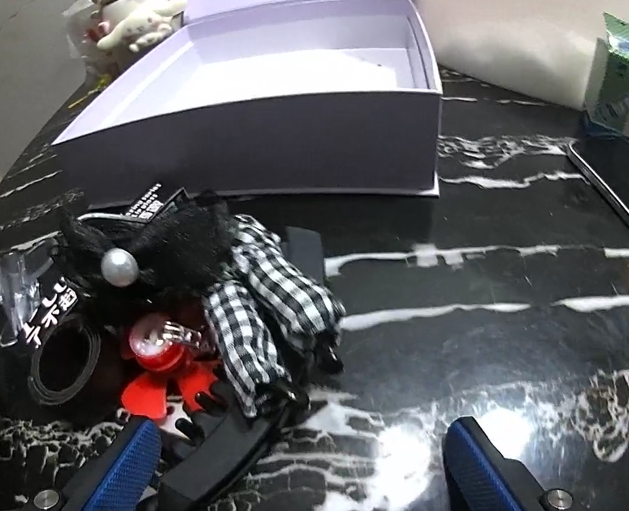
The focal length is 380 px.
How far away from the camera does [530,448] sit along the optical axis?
0.102m

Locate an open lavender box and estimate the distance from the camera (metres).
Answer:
(287, 96), 0.156 metres

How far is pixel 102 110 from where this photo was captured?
8.97 inches

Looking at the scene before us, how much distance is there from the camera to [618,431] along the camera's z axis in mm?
96

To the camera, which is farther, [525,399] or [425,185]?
[425,185]

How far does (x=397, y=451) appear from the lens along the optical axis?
0.110 m

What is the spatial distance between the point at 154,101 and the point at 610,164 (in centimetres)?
34.7

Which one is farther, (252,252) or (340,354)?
(340,354)

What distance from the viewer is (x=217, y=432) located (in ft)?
0.336

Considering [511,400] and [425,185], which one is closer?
[511,400]

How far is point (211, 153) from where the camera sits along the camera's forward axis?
0.610ft

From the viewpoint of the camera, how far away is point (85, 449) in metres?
0.122

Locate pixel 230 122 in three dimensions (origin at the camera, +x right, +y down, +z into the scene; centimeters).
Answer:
(-3.9, -6.4, 17.0)

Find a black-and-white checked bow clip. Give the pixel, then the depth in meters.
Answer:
(292,293), 0.104 meters

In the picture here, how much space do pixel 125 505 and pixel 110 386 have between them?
6.5 cm

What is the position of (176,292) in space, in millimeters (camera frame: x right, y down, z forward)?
(-44, 11, 115)

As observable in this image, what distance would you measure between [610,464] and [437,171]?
0.542 feet

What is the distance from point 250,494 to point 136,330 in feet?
0.230

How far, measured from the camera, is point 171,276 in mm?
110

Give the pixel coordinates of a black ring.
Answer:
(64, 362)
